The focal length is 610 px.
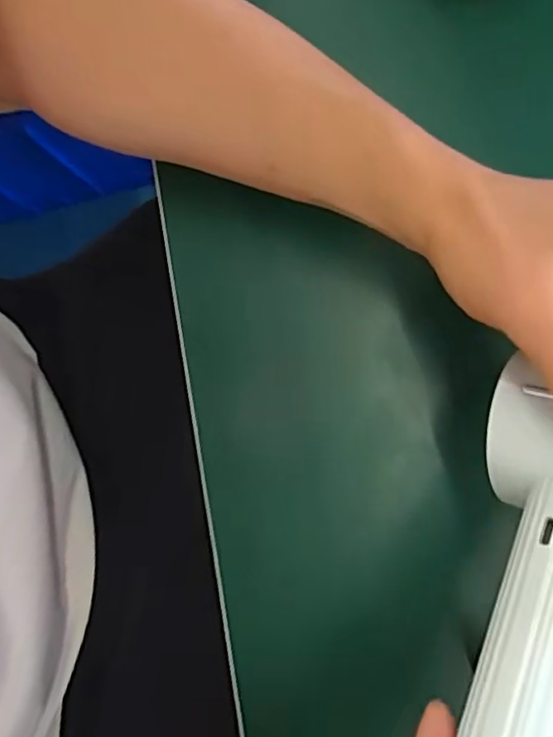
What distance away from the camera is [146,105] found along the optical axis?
0.267m

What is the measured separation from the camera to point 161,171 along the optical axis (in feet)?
1.075

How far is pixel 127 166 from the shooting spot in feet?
3.329

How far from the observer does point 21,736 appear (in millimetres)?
382

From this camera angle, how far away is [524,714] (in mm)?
189

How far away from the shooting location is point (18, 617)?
383 mm

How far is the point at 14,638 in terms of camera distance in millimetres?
381

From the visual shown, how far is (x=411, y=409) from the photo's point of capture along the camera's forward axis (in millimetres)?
313
